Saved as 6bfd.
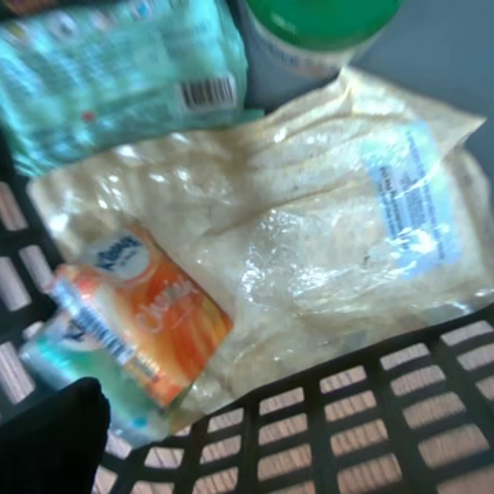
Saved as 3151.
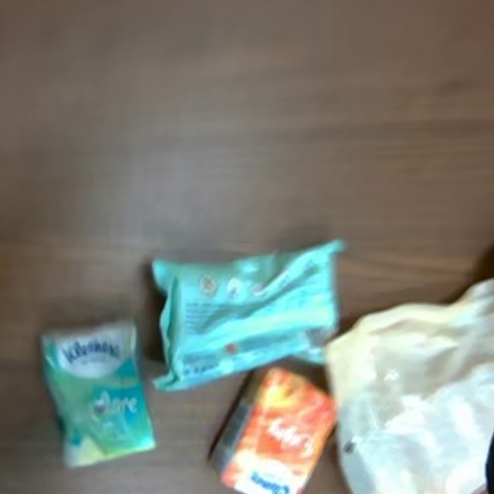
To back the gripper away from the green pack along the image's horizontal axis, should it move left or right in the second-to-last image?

right

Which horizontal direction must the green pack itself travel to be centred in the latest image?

right

